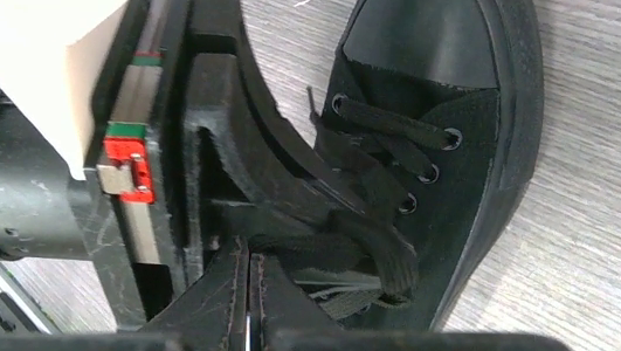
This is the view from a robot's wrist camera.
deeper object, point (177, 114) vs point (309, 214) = point (309, 214)
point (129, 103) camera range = 4.1in
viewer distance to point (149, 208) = 4.5in
